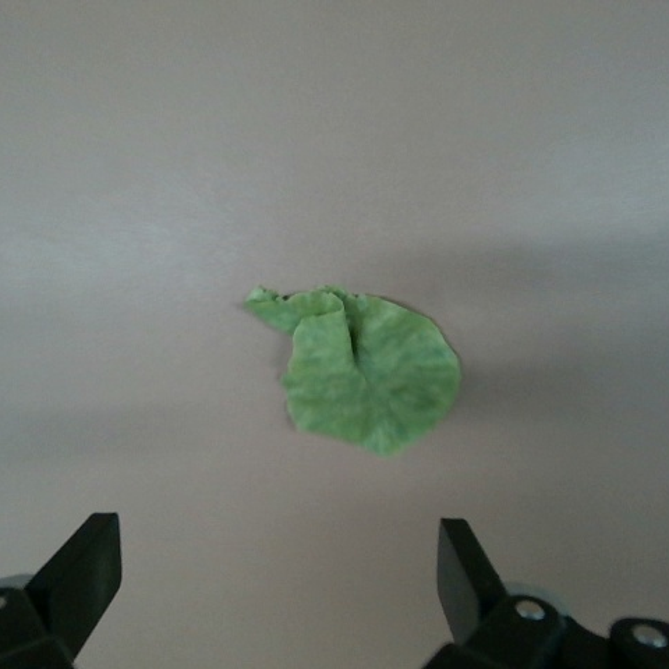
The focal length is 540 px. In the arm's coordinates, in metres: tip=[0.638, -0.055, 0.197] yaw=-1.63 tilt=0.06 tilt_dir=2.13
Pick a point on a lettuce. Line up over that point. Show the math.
Lettuce: pixel (375, 374)
Going straight down, the gripper lands at: (311, 400)
Gap right in the image ≈ 0.042 m
Gap up in the image ≈ 0.017 m
Image right, in the arm's axes = (cos(yaw), sin(yaw)) = (cos(-1.63), sin(-1.63)) = (-0.059, -0.998)
Image up, in the arm's axes = (-sin(yaw), cos(yaw)) = (0.998, -0.059)
Move = gap right × image right + gap up × image up = 0.042 × (-0.059, -0.998) + 0.017 × (0.998, -0.059) = (0.014, -0.043) m
New position = tip + move = (0.638, -0.055) + (0.014, -0.043) = (0.652, -0.098) m
Length of the move = √(0.014² + (-0.043)²) = 0.045 m
Lined up before the move (within 0.02 m)? 0.045 ≥ 0.02, so no
